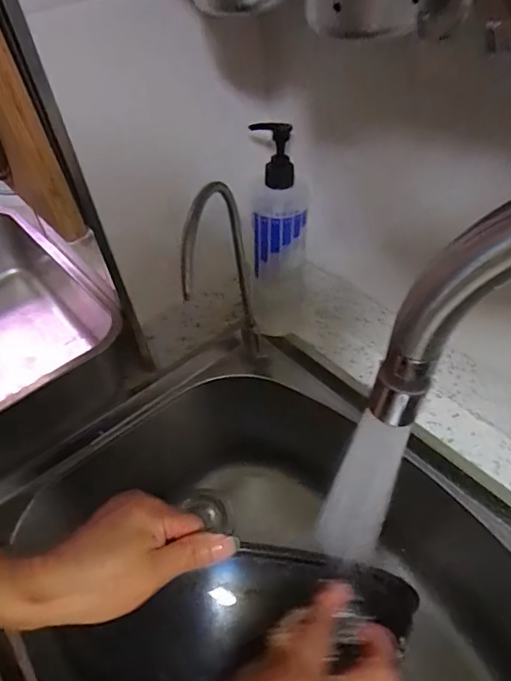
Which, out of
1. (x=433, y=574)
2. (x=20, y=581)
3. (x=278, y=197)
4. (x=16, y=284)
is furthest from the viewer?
(x=16, y=284)

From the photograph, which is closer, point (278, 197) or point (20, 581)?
point (20, 581)

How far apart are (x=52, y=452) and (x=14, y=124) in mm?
330

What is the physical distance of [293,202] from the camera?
1.697 feet

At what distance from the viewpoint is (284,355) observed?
0.604 meters

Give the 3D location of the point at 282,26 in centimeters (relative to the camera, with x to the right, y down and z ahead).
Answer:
(2.0, -24.2, 37.9)

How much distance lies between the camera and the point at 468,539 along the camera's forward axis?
580 mm

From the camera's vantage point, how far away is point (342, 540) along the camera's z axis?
322mm

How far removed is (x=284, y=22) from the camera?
37.1 centimetres

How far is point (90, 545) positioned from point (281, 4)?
0.381 metres

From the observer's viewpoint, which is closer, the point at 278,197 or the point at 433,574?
the point at 278,197

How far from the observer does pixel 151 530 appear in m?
0.300

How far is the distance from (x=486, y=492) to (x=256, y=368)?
10.80 inches

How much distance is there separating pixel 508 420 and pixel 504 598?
0.218 meters

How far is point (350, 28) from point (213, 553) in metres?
0.315

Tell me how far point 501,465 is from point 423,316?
339mm

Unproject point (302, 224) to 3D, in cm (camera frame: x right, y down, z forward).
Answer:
(5.1, -12.5, 52.8)

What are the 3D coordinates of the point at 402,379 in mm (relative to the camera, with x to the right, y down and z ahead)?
(68, 18, 226)

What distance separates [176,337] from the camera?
59.6 cm

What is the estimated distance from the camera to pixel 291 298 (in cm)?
57.7

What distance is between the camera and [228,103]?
1.544 ft

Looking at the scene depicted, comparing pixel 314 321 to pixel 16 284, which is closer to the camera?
pixel 314 321

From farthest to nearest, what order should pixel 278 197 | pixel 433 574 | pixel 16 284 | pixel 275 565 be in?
pixel 16 284
pixel 433 574
pixel 278 197
pixel 275 565
